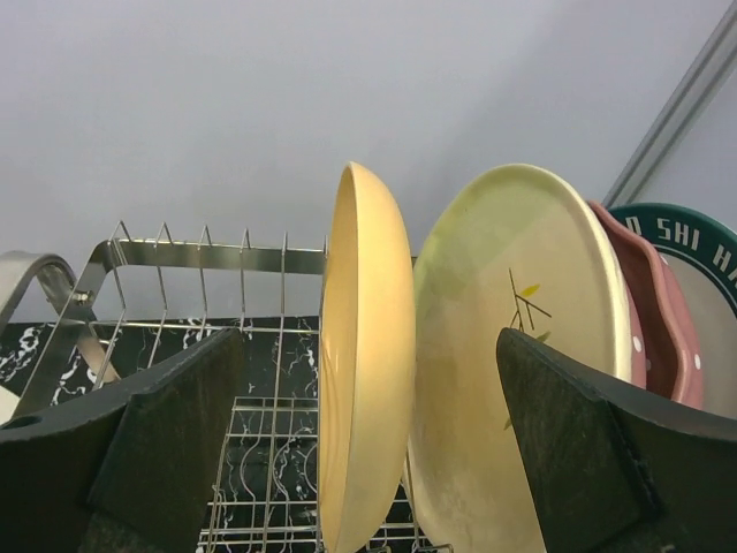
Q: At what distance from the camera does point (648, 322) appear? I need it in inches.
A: 7.6in
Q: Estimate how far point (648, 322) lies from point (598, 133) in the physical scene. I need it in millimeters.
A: 471mm
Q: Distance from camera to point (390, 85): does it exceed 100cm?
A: Nope
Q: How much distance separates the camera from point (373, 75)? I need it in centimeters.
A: 48.0cm
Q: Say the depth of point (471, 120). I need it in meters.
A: 0.540m
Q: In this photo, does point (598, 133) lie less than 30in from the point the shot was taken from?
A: Yep
